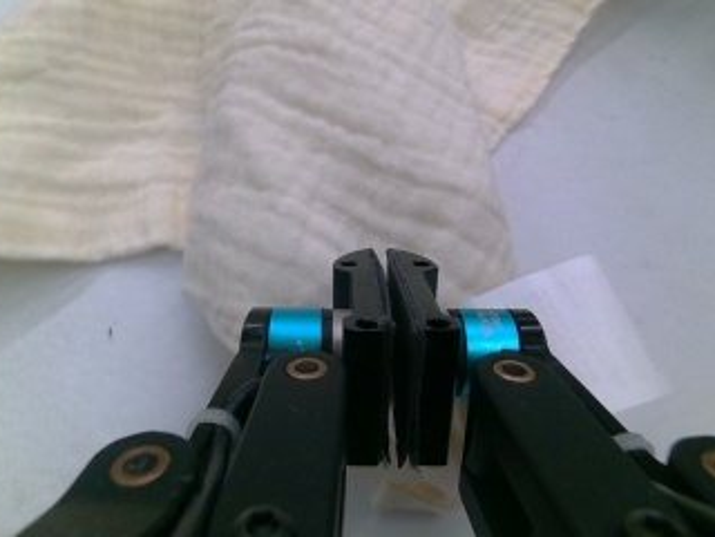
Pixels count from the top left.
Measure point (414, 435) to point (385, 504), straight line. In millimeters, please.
29
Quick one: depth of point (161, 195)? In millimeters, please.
157
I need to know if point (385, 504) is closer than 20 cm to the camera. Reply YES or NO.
YES.
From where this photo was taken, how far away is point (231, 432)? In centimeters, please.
6
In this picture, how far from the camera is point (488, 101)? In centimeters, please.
19
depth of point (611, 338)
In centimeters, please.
14
